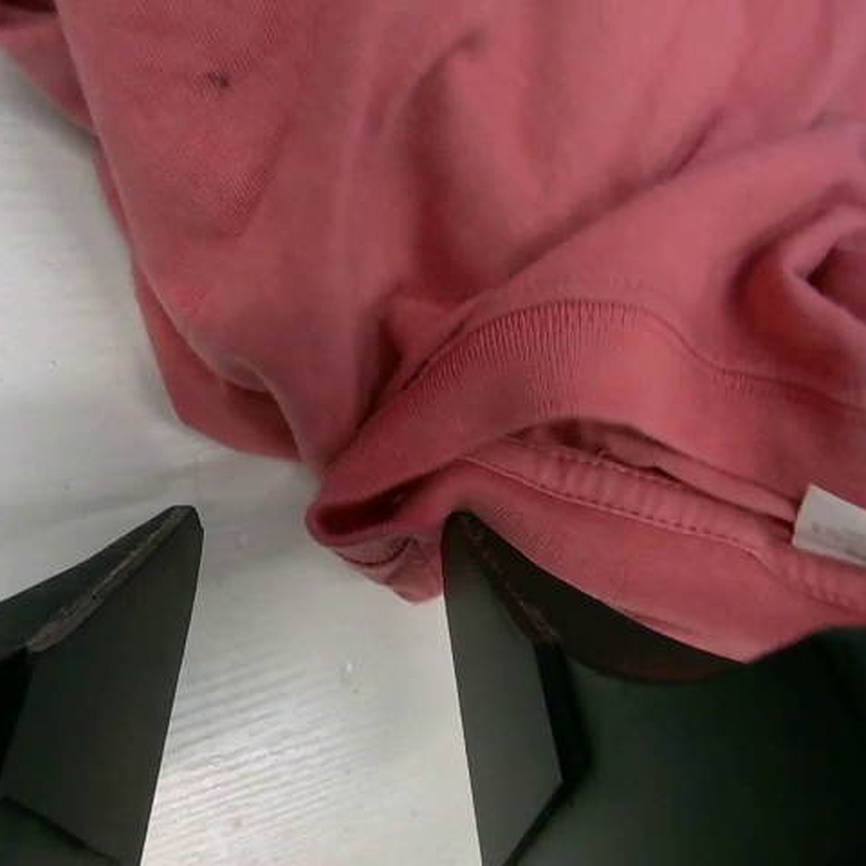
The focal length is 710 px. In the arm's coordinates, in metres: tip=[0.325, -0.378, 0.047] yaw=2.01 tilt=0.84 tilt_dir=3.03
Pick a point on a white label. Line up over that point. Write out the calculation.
White label: pixel (832, 527)
Spot straight below the gripper: (317, 523)
Error right in the picture ≈ 0.071 m
Error up in the picture ≈ 0.005 m
Picture right, in the arm's axes = (cos(yaw), sin(yaw)) = (cos(2.01), sin(2.01)) = (-0.425, 0.905)
Picture up, in the arm's axes = (-sin(yaw), cos(yaw)) = (-0.905, -0.425)
Move = error right × picture right + error up × picture up = 0.071 × (-0.425, 0.905) + 0.005 × (-0.905, -0.425) = (-0.035, 0.062) m
Target = tip + move = (0.325, -0.378) + (-0.035, 0.062) = (0.290, -0.316) m
Distance to move = √((-0.035)² + 0.062²) = 0.071 m
Lined up before the move (within 0.02 m)? 0.071 ≥ 0.02, so no
